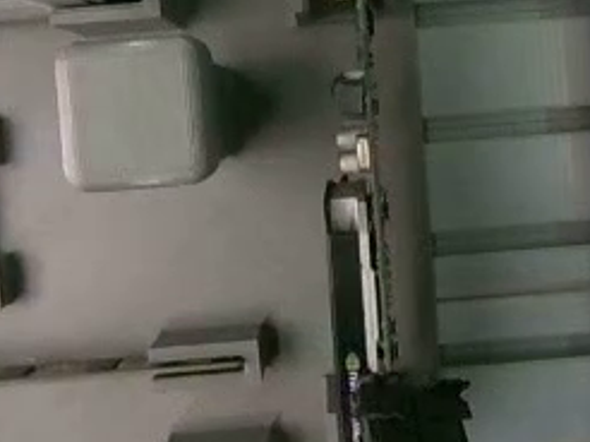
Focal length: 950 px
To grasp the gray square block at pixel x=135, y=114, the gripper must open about 2.9 cm.
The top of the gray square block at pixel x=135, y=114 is 14.6 cm above the table.
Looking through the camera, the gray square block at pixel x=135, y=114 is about 18.1 cm away.
